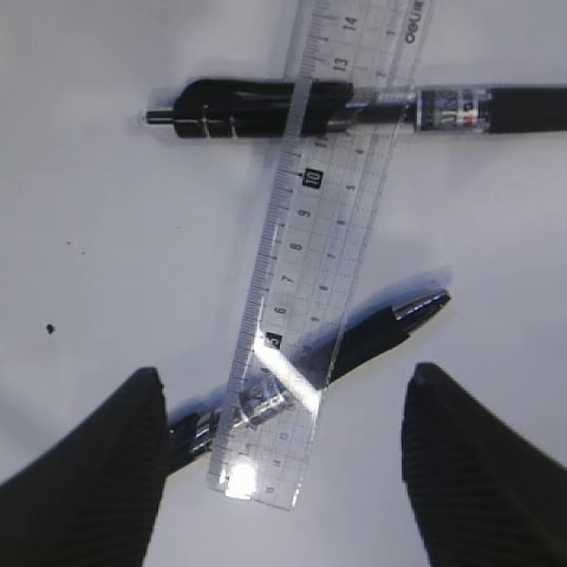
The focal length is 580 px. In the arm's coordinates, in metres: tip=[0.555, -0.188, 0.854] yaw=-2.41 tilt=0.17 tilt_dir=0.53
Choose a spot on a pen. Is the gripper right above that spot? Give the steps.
Pen: at (390, 325)
Spot straight below the gripper: (305, 284)
Gap right in the picture: about 0.024 m
Gap up in the picture: about -0.012 m
Picture right, in the arm's axes = (cos(yaw), sin(yaw)) = (cos(-2.41), sin(-2.41)) = (-0.744, -0.668)
Picture up, in the arm's axes = (-sin(yaw), cos(yaw)) = (0.668, -0.744)
Move = gap right * picture right + gap up * picture up = 0.024 * (-0.744, -0.668) + (-0.012) * (0.668, -0.744) = (-0.026, -0.007) m
New position = tip + move = (0.555, -0.188) + (-0.026, -0.007) = (0.529, -0.195) m
Length of the move = sqrt((-0.026)^2 + (-0.007)^2) = 0.027 m
Lined up (within 0.02 m)? 0.027 >= 0.02, so no
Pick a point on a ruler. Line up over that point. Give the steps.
Ruler: at (363, 44)
Spot straight below the gripper: (305, 284)
Gap right in the picture: about 0.012 m
Gap up in the picture: about 0.064 m
Picture right, in the arm's axes = (cos(yaw), sin(yaw)) = (cos(-2.41), sin(-2.41)) = (-0.744, -0.668)
Picture up, in the arm's axes = (-sin(yaw), cos(yaw)) = (0.668, -0.744)
Move = gap right * picture right + gap up * picture up = 0.012 * (-0.744, -0.668) + 0.064 * (0.668, -0.744) = (0.034, -0.056) m
New position = tip + move = (0.555, -0.188) + (0.034, -0.056) = (0.589, -0.244) m
Length of the move = sqrt(0.034^2 + (-0.056)^2) = 0.066 m
Already lined up (within 0.02 m)? 0.066 >= 0.02, so no
